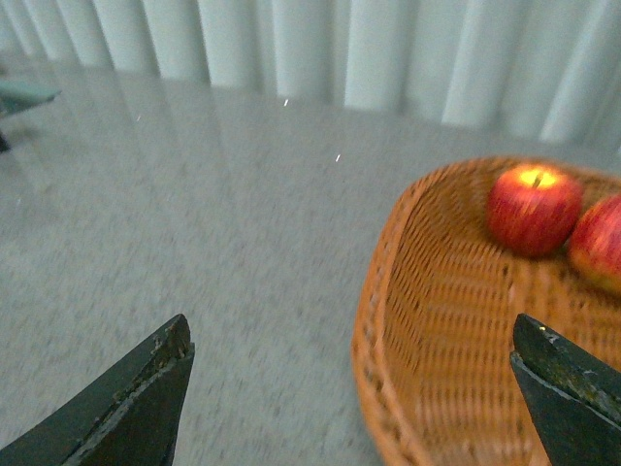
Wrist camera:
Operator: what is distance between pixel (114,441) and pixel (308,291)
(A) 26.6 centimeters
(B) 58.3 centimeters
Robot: (A) 26.6 centimeters
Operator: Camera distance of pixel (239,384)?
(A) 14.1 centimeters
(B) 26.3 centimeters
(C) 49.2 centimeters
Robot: (B) 26.3 centimeters
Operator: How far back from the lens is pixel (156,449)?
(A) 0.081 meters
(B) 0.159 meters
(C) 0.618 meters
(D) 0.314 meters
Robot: (A) 0.081 meters
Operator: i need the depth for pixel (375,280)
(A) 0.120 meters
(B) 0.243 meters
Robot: (B) 0.243 meters
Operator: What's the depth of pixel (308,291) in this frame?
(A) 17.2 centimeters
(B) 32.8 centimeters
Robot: (B) 32.8 centimeters
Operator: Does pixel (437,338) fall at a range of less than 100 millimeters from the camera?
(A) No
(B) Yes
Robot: (A) No
